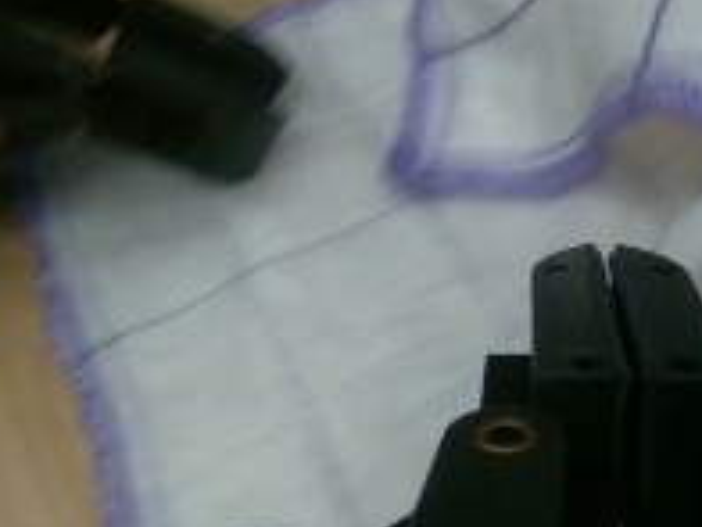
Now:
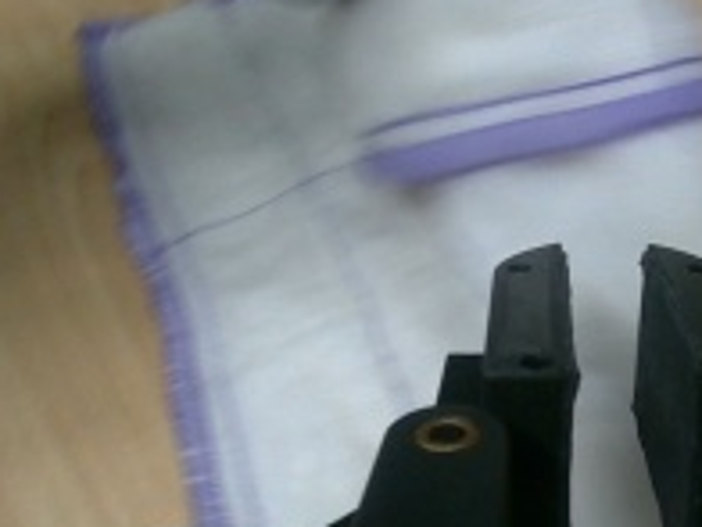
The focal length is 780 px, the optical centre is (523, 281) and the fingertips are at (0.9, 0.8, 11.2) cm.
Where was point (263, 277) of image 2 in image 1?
[201, 380]
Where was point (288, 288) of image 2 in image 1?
[227, 393]
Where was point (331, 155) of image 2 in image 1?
[267, 246]
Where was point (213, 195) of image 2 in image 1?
[144, 292]
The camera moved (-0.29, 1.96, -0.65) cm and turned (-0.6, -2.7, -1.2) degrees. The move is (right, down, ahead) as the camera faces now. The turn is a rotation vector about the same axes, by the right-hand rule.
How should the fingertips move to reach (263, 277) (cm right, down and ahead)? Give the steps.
In image 1: (201, 380)
Lens distortion: small
Without the rotation = (201, 380) rotated by (0.6, 2.7, 1.2) degrees = (242, 364)
Disparity in y = 364 - 277 = 87 px
Pixels from centre = 364 - 281 = 83 px
Depth = (focal length * move down - pixels from centre * move ahead) / disparity = (780 * 1.96 - 83 * (-0.65)) / 87 = (1528.8 - (-53.95)) / 87 = 1582.75 / 87 = 18.2 cm
Right of the camera = (x - centre x) * depth / focal length = (263 - 523) * 18.2 / 780 = -6.1 cm
Down from the camera = (y - centre y) * depth / focal length = (277 - 281) * 18.2 / 780 = -0.1 cm
Offset = (right, down, depth) - fingertips = (-6.1, -0.1, 18.2) - (0.9, 0.8, 11.2) = (-7.0, -0.9, 7.0) cm
Between the fingers? no
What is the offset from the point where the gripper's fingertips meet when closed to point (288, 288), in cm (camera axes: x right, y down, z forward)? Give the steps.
In image 1: (227, 393)
Lens distortion: small
Without the rotation = (227, 393) rotated by (0.6, 2.7, 1.2) degrees = (267, 377)
Disparity in y = 377 - 288 = 89 px
Pixels from centre = 377 - 281 = 96 px
Depth = (focal length * move down - pixels from centre * move ahead) / disparity = (780 * 1.96 - 96 * (-0.65)) / 89 = (1528.8 - (-62.4)) / 89 = 1591.2 / 89 = 17.9 cm
Right of the camera = (x - centre x) * depth / focal length = (288 - 523) * 17.9 / 780 = -5.4 cm
Down from the camera = (y - centre y) * depth / focal length = (288 - 281) * 17.9 / 780 = 0.2 cm
Offset = (right, down, depth) - fingertips = (-5.4, 0.2, 17.9) - (0.9, 0.8, 11.2) = (-6.3, -0.6, 6.7) cm
Between the fingers? no
